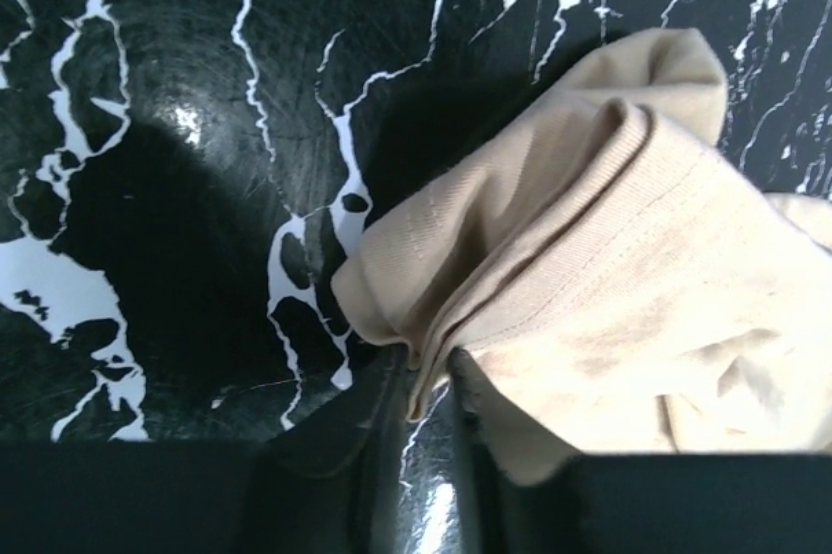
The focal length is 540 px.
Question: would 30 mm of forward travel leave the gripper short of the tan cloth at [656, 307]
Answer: Nope

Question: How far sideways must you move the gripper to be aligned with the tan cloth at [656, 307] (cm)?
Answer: right 6.3

